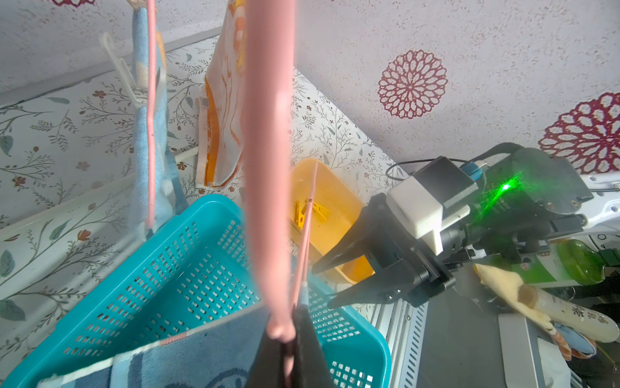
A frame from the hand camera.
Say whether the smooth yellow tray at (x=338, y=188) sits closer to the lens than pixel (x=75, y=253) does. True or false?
False
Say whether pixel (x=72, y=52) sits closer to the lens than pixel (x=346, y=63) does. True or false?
True
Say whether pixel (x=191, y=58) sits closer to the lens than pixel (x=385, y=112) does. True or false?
True
